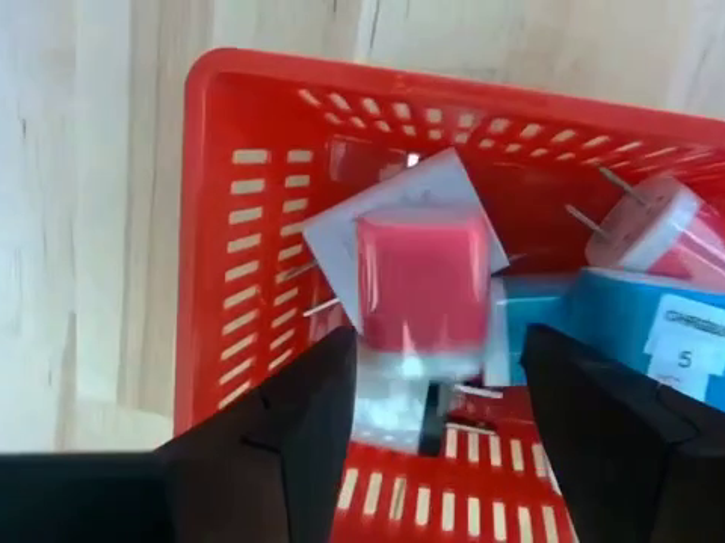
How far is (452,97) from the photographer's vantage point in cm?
9.8

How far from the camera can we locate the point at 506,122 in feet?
0.341

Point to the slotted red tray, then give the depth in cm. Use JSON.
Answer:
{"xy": [248, 198], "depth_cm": 12.6}

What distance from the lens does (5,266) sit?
196mm

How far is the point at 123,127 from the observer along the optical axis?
0.560 feet

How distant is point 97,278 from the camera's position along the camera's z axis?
0.190 m

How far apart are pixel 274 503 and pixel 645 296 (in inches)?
3.01

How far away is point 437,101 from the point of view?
0.099 metres

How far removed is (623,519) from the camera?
0.067 meters

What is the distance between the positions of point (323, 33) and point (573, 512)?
0.462 ft

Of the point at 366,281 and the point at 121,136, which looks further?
the point at 121,136

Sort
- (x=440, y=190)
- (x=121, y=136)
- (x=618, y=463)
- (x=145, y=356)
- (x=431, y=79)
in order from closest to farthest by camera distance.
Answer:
1. (x=618, y=463)
2. (x=431, y=79)
3. (x=440, y=190)
4. (x=121, y=136)
5. (x=145, y=356)

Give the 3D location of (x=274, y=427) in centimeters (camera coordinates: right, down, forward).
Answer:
(-1.1, 2.0, 6.4)

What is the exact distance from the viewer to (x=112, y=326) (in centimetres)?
19.5

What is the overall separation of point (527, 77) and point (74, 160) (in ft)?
0.505

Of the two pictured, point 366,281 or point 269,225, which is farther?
point 269,225

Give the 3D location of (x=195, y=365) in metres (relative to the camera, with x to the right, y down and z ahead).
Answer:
(-0.041, 0.023, 0.125)

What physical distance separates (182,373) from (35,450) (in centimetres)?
14.1
